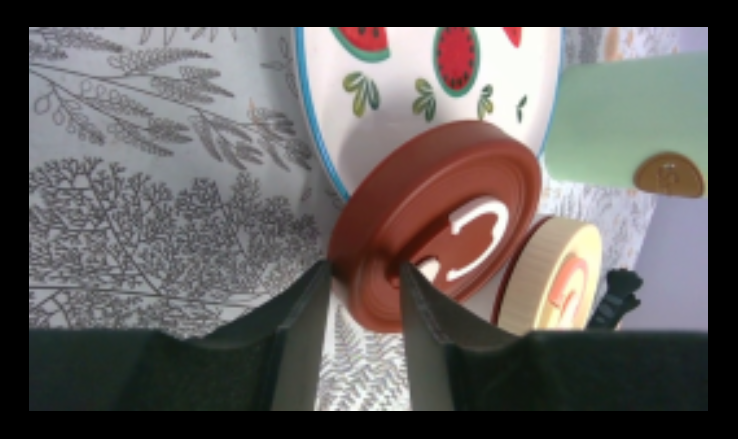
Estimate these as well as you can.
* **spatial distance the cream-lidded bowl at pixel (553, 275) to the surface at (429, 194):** 104 mm.
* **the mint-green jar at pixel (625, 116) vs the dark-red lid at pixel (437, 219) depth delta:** 101 mm.
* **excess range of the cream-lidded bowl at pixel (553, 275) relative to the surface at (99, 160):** 88 mm.
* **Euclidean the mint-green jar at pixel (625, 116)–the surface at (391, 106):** 198 mm.
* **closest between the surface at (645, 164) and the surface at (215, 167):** The surface at (215, 167).
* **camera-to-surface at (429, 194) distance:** 134 mm.
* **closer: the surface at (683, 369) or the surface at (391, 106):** The surface at (683, 369).
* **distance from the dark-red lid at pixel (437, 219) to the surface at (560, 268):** 101 mm.
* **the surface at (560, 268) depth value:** 199 mm.
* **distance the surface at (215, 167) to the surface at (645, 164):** 284 mm.
